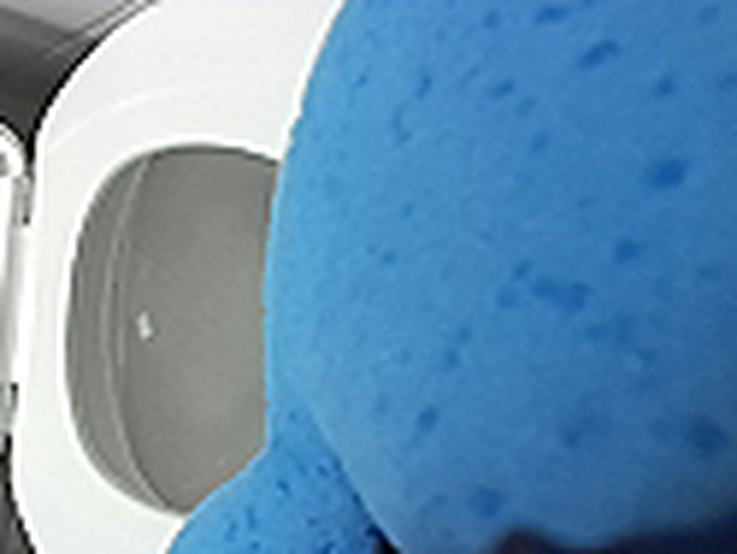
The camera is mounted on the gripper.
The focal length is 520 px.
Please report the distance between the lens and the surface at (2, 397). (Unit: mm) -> Roughly 405 mm.
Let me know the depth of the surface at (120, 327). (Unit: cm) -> Depth: 43.0 cm.
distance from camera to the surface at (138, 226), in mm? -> 410 mm from the camera.
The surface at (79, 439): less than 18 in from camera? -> Yes.
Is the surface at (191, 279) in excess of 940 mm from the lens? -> No.
